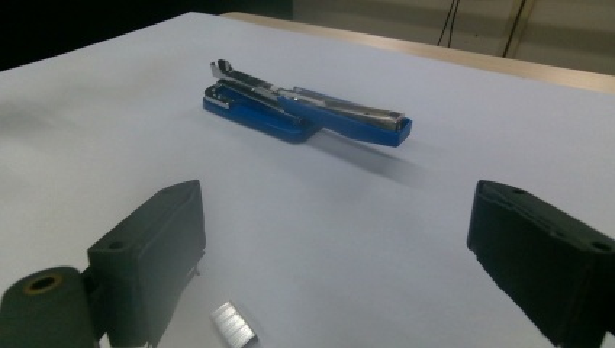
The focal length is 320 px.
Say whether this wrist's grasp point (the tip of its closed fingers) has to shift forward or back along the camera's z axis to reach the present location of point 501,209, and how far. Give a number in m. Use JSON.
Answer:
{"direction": "back", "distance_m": 0.033}

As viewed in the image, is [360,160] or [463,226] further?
[360,160]

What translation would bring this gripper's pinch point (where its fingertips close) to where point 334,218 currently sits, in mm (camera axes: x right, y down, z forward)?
(9, 23, 95)

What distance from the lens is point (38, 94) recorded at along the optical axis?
38.5 centimetres

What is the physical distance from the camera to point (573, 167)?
22.6cm

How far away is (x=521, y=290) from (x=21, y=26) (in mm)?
948

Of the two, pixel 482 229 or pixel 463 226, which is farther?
pixel 463 226

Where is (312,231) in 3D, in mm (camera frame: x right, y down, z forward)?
(4, 37, 201)

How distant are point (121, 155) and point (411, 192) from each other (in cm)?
24.4

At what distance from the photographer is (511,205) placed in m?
0.077

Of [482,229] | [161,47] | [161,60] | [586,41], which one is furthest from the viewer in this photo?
[586,41]

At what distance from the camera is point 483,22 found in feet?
4.150

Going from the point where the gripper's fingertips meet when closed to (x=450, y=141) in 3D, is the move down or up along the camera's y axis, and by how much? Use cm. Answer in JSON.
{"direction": "up", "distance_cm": 3.3}

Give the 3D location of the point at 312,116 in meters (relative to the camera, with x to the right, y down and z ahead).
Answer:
(0.005, -0.046, 0.257)

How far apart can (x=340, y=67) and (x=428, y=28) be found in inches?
47.71

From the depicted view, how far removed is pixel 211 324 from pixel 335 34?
50.7 centimetres

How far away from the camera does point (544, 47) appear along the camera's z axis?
120.4 cm

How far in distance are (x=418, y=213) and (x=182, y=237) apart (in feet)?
0.539

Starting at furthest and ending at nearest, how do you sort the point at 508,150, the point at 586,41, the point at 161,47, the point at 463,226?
the point at 586,41 > the point at 161,47 > the point at 508,150 > the point at 463,226

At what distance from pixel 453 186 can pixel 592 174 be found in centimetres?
9.7

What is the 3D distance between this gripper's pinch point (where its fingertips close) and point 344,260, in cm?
8.5

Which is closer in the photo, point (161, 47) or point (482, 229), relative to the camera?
point (482, 229)

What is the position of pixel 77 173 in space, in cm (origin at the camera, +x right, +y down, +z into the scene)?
(-19.2, 0.0, 26.2)

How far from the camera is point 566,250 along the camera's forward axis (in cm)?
6.3

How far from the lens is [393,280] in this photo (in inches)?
6.75

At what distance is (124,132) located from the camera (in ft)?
1.004

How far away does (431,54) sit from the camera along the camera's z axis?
1.486ft
